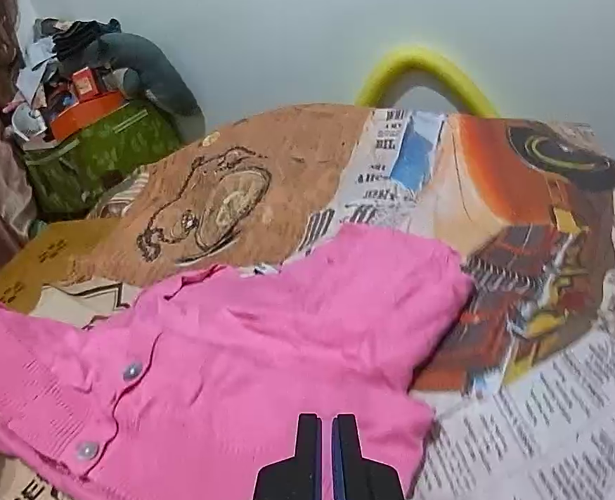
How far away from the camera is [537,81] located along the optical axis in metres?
1.109

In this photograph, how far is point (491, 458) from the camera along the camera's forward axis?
17.2cm

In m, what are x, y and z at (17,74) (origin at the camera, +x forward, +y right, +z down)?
(1.588, -1.340, -0.891)

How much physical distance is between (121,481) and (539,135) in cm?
57.5

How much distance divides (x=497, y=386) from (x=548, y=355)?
0.036 m

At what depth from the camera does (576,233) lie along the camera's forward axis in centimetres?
36.1

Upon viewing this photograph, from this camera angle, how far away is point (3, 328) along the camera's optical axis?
25.1 centimetres

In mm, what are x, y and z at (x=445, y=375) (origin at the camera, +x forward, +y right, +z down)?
(217, 75, 65)

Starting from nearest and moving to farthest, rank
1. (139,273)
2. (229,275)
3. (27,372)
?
(27,372) → (229,275) → (139,273)

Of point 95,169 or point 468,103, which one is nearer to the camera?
point 468,103

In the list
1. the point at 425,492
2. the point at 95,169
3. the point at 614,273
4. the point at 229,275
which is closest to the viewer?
the point at 425,492

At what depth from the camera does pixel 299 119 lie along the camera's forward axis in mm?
716

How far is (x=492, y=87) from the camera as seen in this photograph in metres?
1.187

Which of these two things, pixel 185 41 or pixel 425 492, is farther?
pixel 185 41

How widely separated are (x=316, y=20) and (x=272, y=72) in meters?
0.262

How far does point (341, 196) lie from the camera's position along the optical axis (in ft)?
1.657

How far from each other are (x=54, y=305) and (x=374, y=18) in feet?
3.893

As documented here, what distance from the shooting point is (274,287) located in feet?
1.143

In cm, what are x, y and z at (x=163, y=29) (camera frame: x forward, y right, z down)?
(150.3, -56.2, -89.4)

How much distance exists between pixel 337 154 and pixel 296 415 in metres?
0.451

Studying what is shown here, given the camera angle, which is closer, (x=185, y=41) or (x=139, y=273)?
(x=139, y=273)

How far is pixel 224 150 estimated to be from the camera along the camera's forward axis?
0.686 m

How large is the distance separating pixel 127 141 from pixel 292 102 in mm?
625
